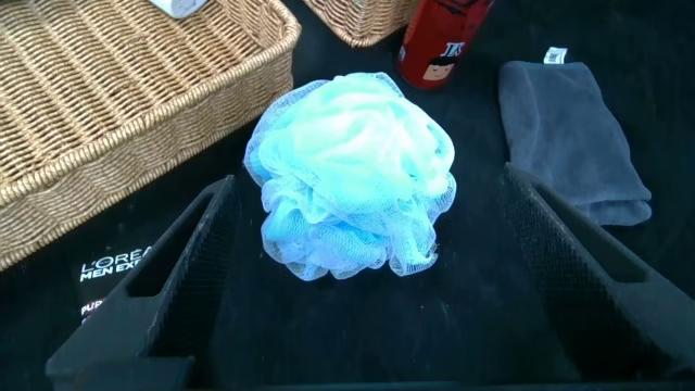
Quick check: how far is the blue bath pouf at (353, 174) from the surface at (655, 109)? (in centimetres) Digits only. 40.8
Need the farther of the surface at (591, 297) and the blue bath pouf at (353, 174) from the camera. blue bath pouf at (353, 174)
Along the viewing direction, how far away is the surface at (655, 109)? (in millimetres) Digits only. 392
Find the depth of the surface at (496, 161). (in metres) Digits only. 0.330
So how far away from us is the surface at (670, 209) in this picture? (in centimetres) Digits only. 34.2
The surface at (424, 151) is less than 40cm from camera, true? yes
